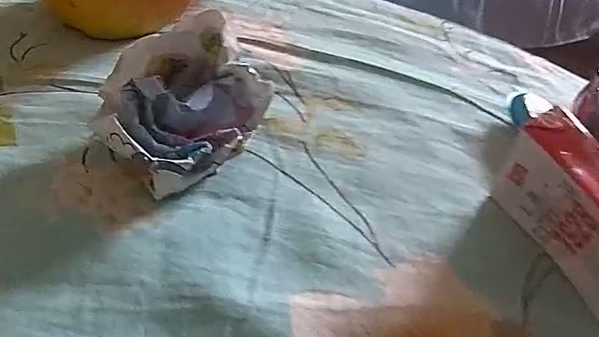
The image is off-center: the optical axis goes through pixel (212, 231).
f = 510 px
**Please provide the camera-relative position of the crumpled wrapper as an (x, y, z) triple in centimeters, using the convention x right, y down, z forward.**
-1.3, -4.8, 17.0

